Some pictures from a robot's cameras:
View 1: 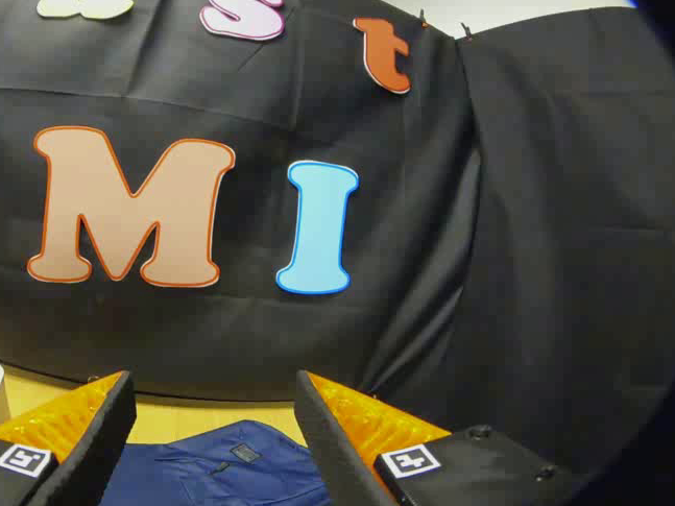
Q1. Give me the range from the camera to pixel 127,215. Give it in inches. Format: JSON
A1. {"answer_in": 18.1}

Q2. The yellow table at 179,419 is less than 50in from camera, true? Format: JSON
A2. {"answer": true}

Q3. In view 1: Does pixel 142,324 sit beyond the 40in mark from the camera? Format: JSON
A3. {"answer": false}

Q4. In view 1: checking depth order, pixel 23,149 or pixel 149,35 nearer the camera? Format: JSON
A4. {"answer": "pixel 23,149"}

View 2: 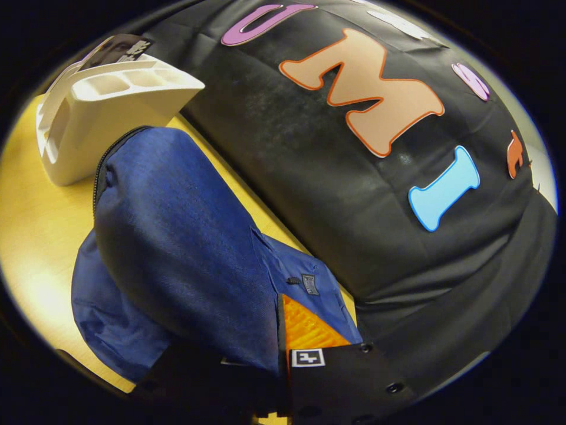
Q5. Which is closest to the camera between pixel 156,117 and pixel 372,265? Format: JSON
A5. {"answer": "pixel 156,117"}

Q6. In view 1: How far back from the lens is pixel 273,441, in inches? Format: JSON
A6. {"answer_in": 18.6}

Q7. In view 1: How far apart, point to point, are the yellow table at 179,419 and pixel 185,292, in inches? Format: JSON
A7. {"answer_in": 12.3}

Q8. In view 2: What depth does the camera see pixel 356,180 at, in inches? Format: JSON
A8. {"answer_in": 17.2}

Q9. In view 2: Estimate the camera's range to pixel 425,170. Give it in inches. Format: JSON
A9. {"answer_in": 14.8}

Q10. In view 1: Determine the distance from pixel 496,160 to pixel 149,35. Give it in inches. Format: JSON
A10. {"answer_in": 36.9}

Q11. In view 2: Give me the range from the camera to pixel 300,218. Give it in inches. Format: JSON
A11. {"answer_in": 20.5}

